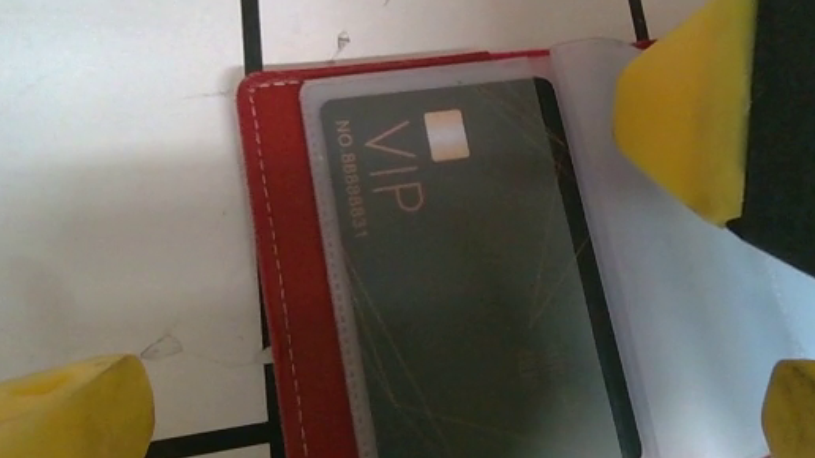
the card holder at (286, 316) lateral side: left
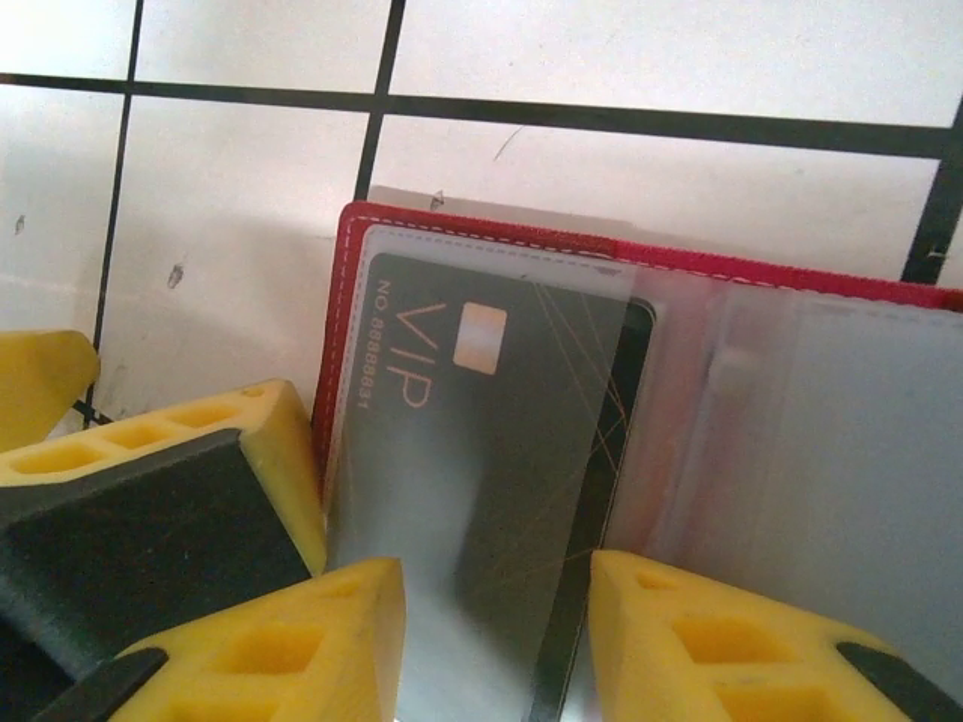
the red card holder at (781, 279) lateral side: right
